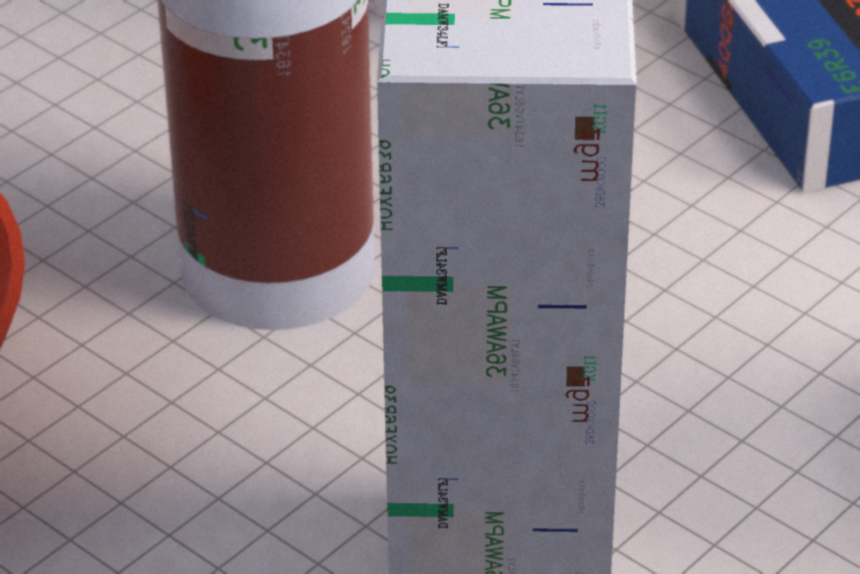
Depth-wise, how much farther is the spot at x=822, y=52 than the spot at x=616, y=544? Answer in centimeters.

9.6

From the camera, how far is the spot at x=483, y=463? Answer in centimeters.

49.4

Is the spot at x=353, y=152 further back in the scene than the spot at x=503, y=223?

yes

